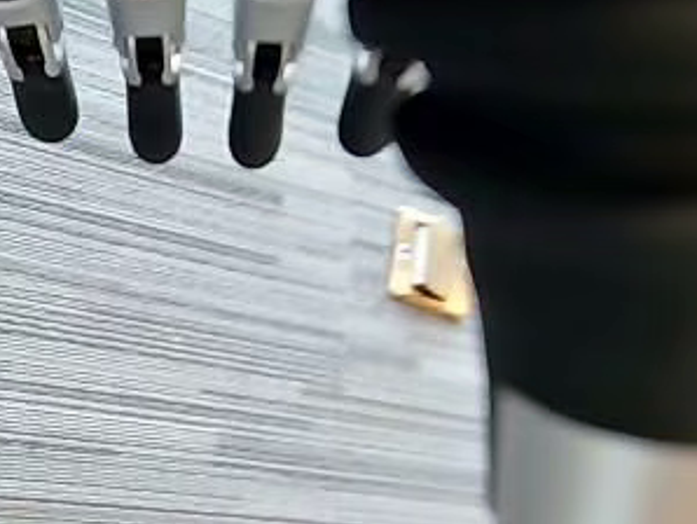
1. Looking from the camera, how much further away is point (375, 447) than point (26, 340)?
15.6 cm
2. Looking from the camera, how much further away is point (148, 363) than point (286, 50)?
44.0 cm
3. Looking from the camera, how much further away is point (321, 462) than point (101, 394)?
9.7 cm
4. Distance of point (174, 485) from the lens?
59.8 cm
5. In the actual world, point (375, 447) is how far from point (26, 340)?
33.9 cm
